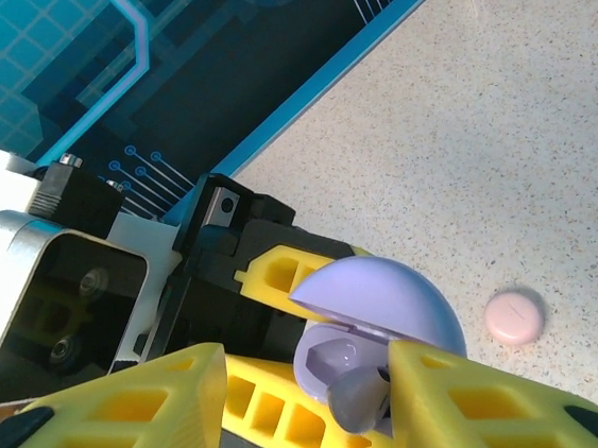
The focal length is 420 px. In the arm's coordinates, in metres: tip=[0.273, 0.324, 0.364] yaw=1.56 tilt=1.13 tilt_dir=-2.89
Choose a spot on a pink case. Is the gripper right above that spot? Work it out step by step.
Pink case: at (514, 316)
Where the gripper would land: (308, 365)
Offset right in the image ~ 0.041 m
Offset up in the image ~ 0.107 m
Image right, in the arm's axes = (cos(yaw), sin(yaw)) = (cos(1.56), sin(1.56)) = (0.011, 1.000)
Image up, in the arm's axes = (-sin(yaw), cos(yaw)) = (-1.000, 0.011)
Move = offset right * image right + offset up * image up = 0.041 * (0.011, 1.000) + 0.107 * (-1.000, 0.011) = (-0.107, 0.042) m
Target = tip + move = (0.273, 0.324) + (-0.107, 0.042) = (0.166, 0.366) m
Distance to move = sqrt((-0.107)**2 + 0.042**2) = 0.115 m
Lined up (within 0.02 m)? 0.115 >= 0.02, so no
